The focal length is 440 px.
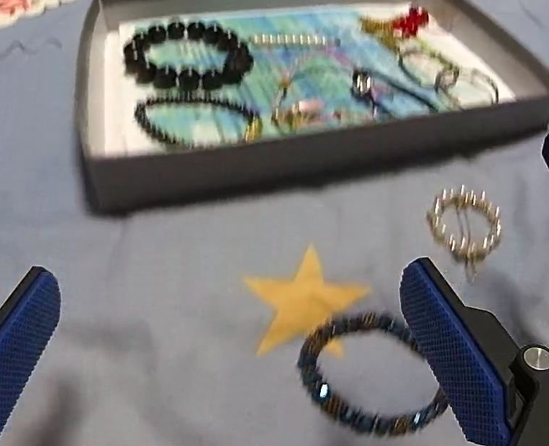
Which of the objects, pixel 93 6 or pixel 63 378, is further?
pixel 93 6

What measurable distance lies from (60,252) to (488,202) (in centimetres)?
20.8

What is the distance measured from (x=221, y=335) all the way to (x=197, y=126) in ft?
0.401

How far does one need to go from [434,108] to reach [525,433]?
0.801ft

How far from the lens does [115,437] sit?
0.140m

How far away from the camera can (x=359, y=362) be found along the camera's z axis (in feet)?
0.568

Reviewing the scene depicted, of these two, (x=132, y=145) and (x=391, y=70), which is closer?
(x=132, y=145)

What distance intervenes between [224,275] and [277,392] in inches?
2.07

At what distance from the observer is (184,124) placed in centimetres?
23.9

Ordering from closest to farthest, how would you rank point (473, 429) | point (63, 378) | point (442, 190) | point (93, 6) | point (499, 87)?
point (473, 429) < point (63, 378) < point (442, 190) < point (93, 6) < point (499, 87)

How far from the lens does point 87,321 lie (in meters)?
0.159

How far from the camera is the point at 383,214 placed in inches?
8.27

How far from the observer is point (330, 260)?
7.60 inches

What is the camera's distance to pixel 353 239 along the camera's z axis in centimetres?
20.0

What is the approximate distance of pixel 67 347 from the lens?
0.496 feet

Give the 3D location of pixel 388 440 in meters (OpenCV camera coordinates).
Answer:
(0.046, 0.088, 0.157)

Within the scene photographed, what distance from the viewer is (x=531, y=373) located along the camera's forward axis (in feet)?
0.237

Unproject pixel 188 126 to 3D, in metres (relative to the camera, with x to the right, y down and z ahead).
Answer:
(-0.048, -0.053, 0.239)

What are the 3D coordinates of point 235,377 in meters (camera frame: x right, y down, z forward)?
(-0.014, 0.059, 0.161)

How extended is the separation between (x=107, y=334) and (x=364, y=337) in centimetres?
10.2

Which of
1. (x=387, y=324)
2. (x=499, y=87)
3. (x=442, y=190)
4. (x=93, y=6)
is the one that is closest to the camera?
(x=387, y=324)

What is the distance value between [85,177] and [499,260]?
0.209 metres

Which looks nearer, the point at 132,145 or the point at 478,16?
the point at 132,145
